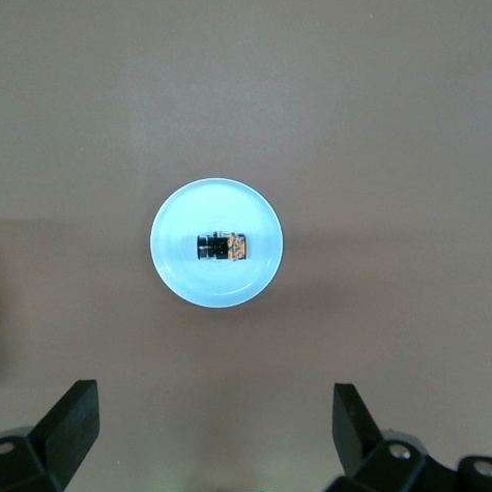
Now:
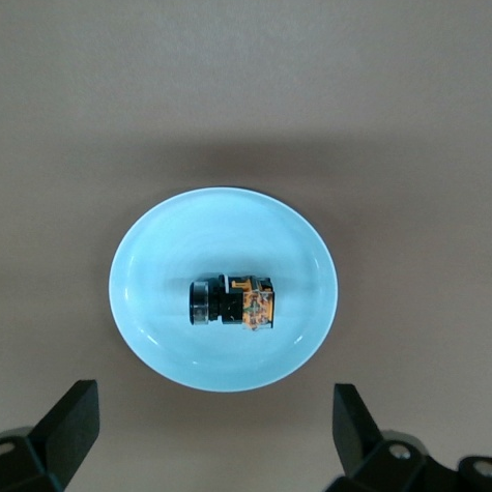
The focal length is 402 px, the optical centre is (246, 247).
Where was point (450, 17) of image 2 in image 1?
[326, 88]
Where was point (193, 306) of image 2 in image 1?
[199, 247]
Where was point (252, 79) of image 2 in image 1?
[227, 122]
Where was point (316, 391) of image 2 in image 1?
[277, 310]
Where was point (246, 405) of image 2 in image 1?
[233, 322]
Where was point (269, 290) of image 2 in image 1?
[242, 237]
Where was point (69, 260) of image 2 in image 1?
[126, 227]
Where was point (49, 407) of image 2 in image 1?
[107, 329]
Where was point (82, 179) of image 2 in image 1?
[136, 179]
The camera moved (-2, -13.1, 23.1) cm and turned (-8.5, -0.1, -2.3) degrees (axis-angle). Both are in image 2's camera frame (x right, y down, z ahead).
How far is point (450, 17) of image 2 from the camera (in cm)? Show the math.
Same point in image 1: (326, 88)
Lens distortion: small
Without the rotation = (326, 88) rotated by (8.5, 0.1, 2.3) degrees = (341, 18)
Shift in x = 341 - 450 = -109 px
Pixels from centre = 341 - 246 = 95 px
Depth = (focal length * move right - pixels from centre * move ahead) / shift = (402 * (-2) - 95 * 23.1) / (-109) = (-804 - 2194.5) / (-109) = -2998.5 / (-109) = 27.5 cm
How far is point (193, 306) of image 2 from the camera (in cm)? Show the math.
Same point in image 1: (199, 247)
Lens distortion: small
Without the rotation = (199, 247) rotated by (8.5, 0.1, 2.3) degrees = (200, 185)
Shift in y = 185 - 306 = -121 px
Pixels from centre = 185 - 247 = -62 px
Depth = (focal length * move down - pixels from centre * move ahead) / shift = (402 * (-13.1) - (-62) * 23.1) / (-121) = (-5266.2 - (-1432.2)) / (-121) = -3834 / (-121) = 31.7 cm
